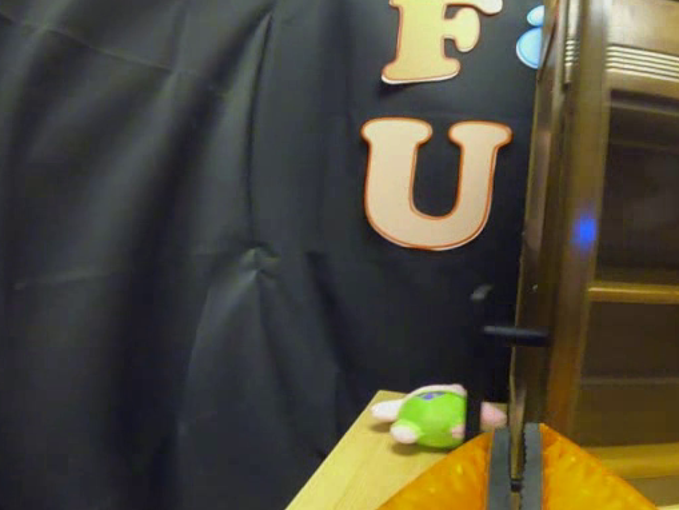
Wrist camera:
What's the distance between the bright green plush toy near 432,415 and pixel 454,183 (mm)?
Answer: 530 millimetres
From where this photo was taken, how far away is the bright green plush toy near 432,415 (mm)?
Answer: 664 millimetres
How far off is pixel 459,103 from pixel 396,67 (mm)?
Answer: 179 millimetres
